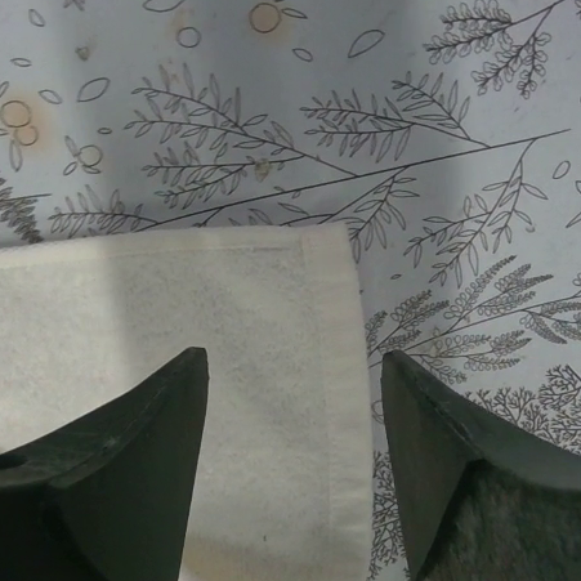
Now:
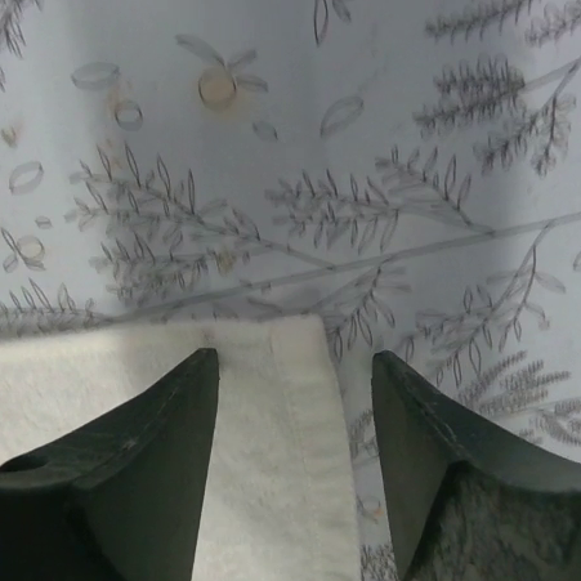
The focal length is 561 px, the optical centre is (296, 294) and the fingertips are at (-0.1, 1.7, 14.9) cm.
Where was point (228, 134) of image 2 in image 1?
[272, 56]
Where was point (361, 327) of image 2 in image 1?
[377, 231]
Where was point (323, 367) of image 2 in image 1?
[345, 267]
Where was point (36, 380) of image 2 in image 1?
[84, 282]
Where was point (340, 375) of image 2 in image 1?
[360, 276]
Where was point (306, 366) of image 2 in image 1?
[330, 266]
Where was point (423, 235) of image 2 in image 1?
[430, 148]
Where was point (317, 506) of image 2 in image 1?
[335, 409]
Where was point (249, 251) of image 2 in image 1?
[283, 160]
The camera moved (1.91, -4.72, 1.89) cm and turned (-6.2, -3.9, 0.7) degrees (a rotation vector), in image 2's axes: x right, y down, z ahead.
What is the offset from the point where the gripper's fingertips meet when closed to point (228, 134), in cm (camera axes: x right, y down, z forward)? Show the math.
Same point in image 1: (272, 56)
Lens distortion: small
With the camera's turn undone = (272, 56) rotated by (6.2, 3.9, -0.7) degrees = (307, -19)
Shift in y = -19 - 134 = -153 px
Pixels from centre = -19 - 294 = -313 px
Depth = (focal length * move down - pixels from centre * move ahead) / shift = (561 * (-4.72) - (-313) * 1.89) / (-153) = (-2647.92 - (-591.57)) / (-153) = -2056.35 / (-153) = 13.4 cm
Right of the camera = (x - centre x) * depth / focal length = (228 - 296) * 13.4 / 561 = -1.6 cm
Down from the camera = (y - centre y) * depth / focal length = (134 - 294) * 13.4 / 561 = -3.8 cm
From the fingertips = (right, down, depth) - fingertips = (-1.6, -3.8, 13.4) - (-0.1, 1.7, 14.9) = (-1.5, -5.5, -1.5) cm
Between the fingers? no
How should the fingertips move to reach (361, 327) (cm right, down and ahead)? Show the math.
Same point in image 1: (377, 231)
Lens distortion: small
With the camera's turn undone = (377, 231) rotated by (6.2, 3.9, -0.7) degrees = (417, 166)
Shift in y = 166 - 327 = -161 px
Pixels from centre = 166 - 294 = -128 px
Depth = (focal length * move down - pixels from centre * move ahead) / shift = (561 * (-4.72) - (-128) * 1.89) / (-161) = (-2647.92 - (-241.92)) / (-161) = -2406 / (-161) = 14.9 cm
Right of the camera = (x - centre x) * depth / focal length = (361 - 296) * 14.9 / 561 = 1.7 cm
Down from the camera = (y - centre y) * depth / focal length = (327 - 294) * 14.9 / 561 = 0.9 cm
From the fingertips = (right, down, depth) - fingertips = (1.7, 0.9, 14.9) - (-0.1, 1.7, 14.9) = (1.8, -0.8, 0.0) cm
Between the fingers? maybe
